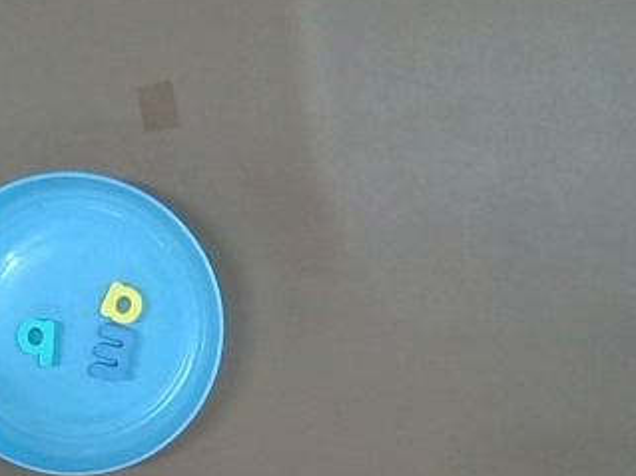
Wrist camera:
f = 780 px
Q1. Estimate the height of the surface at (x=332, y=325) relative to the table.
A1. 0.0 cm.

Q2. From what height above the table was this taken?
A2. 52.2 cm.

